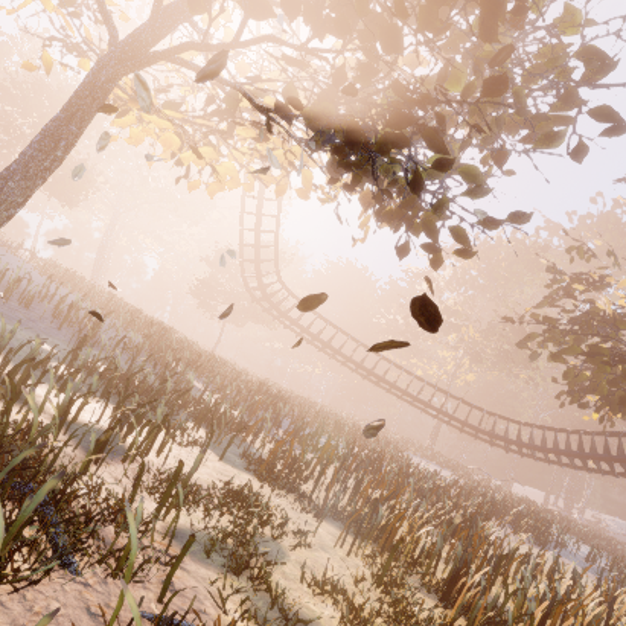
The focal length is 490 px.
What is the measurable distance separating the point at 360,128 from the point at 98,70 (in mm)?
3842

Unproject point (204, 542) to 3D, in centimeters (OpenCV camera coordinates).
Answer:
(-139, 299, 611)

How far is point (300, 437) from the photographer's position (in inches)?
753

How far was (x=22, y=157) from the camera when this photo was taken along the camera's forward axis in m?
6.62

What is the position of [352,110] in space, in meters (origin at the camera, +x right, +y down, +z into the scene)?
(0.59, -2.96, 7.43)

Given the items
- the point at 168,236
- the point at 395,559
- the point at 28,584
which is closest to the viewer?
the point at 28,584

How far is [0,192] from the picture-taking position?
6407mm

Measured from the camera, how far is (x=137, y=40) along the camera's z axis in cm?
718

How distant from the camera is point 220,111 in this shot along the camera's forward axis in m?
11.5

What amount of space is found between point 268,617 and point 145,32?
788 centimetres

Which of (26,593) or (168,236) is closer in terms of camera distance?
(26,593)

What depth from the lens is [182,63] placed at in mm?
7623

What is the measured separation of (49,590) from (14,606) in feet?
1.31

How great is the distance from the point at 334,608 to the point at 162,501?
2695 mm

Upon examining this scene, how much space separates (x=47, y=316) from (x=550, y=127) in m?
15.0

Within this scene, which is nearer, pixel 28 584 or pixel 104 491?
pixel 28 584

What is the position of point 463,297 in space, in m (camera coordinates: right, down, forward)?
(15.75, -1.40, 50.98)

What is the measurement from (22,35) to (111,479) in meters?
54.1

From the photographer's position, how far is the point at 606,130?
24.7 ft

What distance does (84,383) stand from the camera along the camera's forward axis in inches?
442

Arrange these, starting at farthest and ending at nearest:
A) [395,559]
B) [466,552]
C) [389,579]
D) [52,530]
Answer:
[395,559]
[466,552]
[389,579]
[52,530]

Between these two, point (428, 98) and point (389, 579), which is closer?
point (428, 98)

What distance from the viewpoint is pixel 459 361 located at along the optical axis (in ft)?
173
